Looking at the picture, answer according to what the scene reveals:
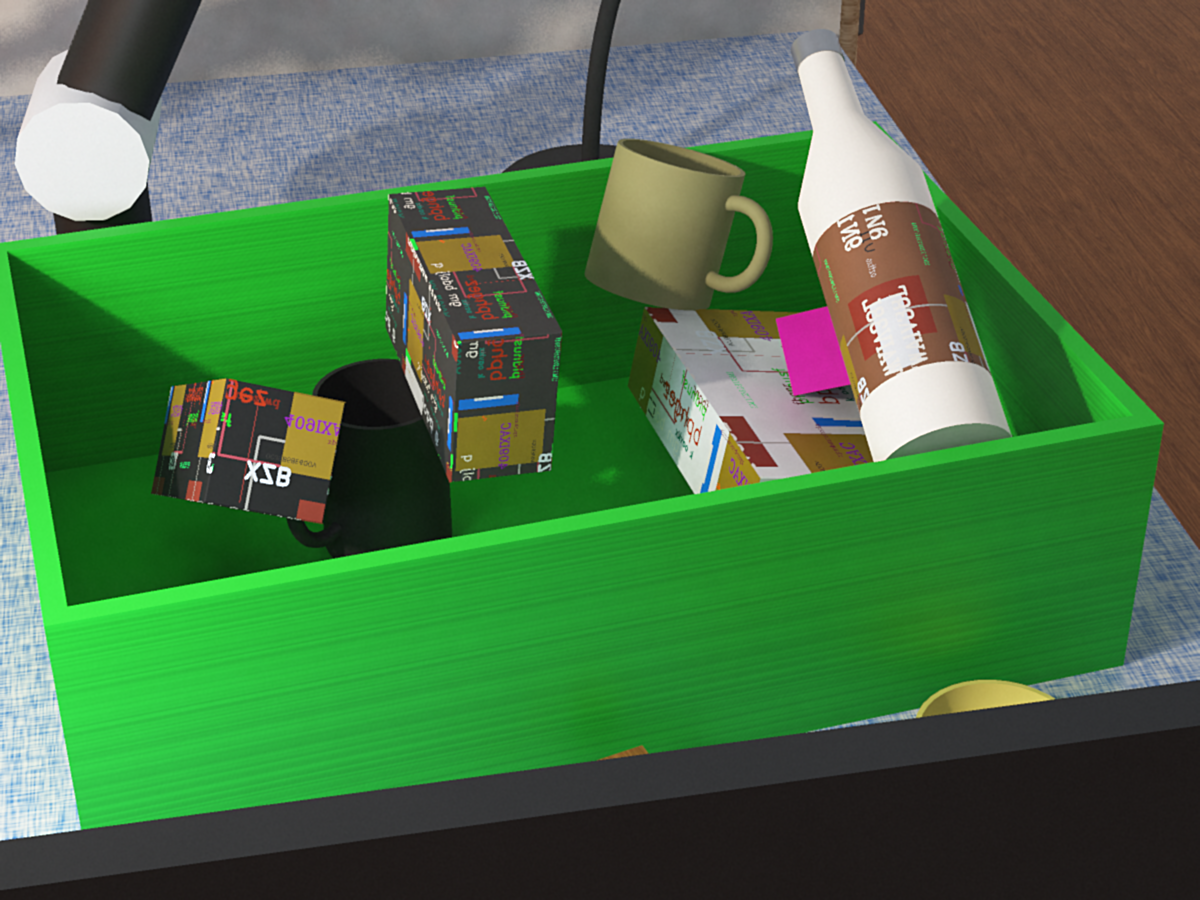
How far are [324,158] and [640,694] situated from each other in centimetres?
80.3

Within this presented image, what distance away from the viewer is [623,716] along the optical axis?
1.193m

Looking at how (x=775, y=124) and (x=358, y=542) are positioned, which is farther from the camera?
(x=775, y=124)

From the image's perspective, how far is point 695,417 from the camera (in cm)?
131.6

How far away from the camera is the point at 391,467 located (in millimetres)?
1318

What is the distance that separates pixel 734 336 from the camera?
138.4cm

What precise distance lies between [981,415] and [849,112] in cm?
22.8

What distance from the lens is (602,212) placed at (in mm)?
1408

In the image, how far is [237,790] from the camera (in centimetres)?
114.1

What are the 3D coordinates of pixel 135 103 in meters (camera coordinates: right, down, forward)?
(-0.301, -0.224, 1.421)

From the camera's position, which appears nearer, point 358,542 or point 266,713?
point 266,713

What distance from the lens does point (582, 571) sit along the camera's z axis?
3.708 ft

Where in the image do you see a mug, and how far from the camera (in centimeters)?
[379,467], 131.6 centimeters

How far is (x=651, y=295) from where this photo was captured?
1.391 m

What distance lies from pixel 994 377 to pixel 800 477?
0.263 meters

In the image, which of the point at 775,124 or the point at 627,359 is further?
the point at 775,124

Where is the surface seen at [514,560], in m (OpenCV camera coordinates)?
(-0.043, 0.056, 1.113)

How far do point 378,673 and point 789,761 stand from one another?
0.509m
